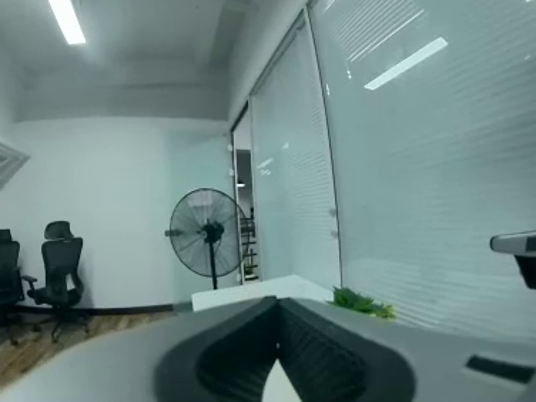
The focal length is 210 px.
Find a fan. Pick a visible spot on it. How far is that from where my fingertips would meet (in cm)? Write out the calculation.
Where the fingertips would meet: at (296, 289), depth ≈ 11.0 cm
Fan: at (201, 233), depth ≈ 171.9 cm
Ahead = object depth - fingertip depth = 171.9 - 11.0 = 160.9 cm
Right of the fingertips ≈ -67.7 cm
Down from the fingertips ≈ 29.8 cm
Straight-line distance = sqrt(ahead^2 + right^2 + down^2) = sqrt(160.9^2 + (-67.7)^2 + 29.8^2) = 177.1 cm
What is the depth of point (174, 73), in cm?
261.2
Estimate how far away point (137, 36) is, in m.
2.021
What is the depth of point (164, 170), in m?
2.430
